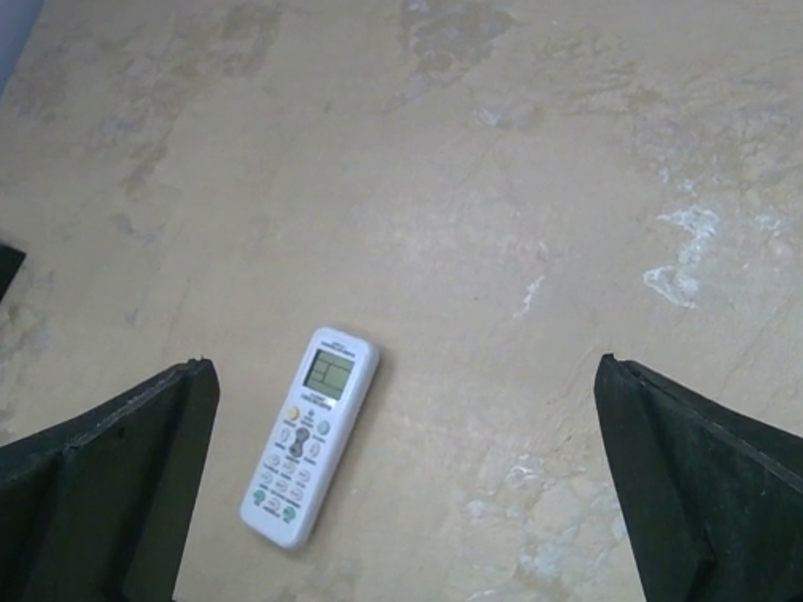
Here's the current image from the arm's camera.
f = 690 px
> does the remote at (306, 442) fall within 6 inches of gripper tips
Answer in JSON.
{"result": false}
